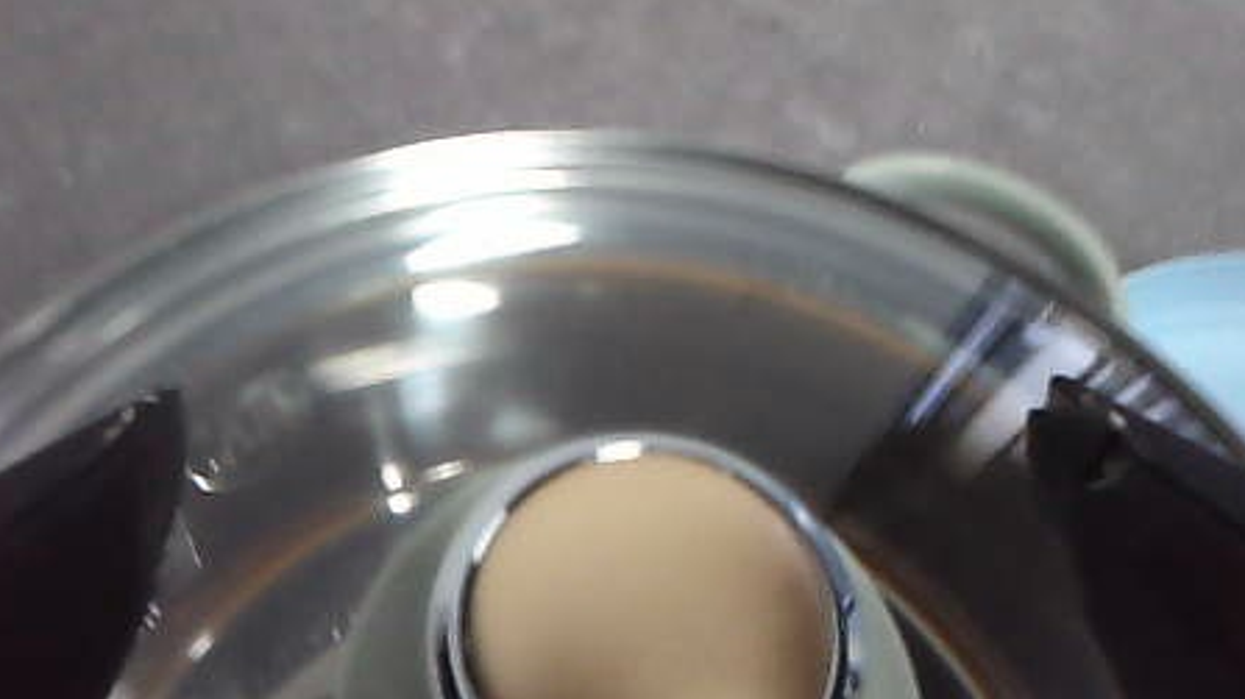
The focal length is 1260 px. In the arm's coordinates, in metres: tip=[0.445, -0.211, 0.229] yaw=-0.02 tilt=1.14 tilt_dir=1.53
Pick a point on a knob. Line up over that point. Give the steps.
Knob: pixel (650, 627)
Spot straight below the gripper: (608, 523)
Error right in the image ≈ 0.005 m
Error up in the image ≈ -0.012 m
Image right, in the arm's axes = (cos(yaw), sin(yaw)) = (cos(-0.02), sin(-0.02)) = (1.000, -0.020)
Image up, in the arm's axes = (-sin(yaw), cos(yaw)) = (0.020, 1.000)
Move = error right * image right + error up * image up = 0.005 * (1.000, -0.020) + (-0.012) * (0.020, 1.000) = (0.005, -0.012) m
Target = tip + move = (0.445, -0.211) + (0.005, -0.012) = (0.450, -0.223) m
Length of the move = sqrt(0.005^2 + (-0.012)^2) = 0.013 m
Lined up before moving (within 0.02 m)? 0.013 < 0.02, so yes
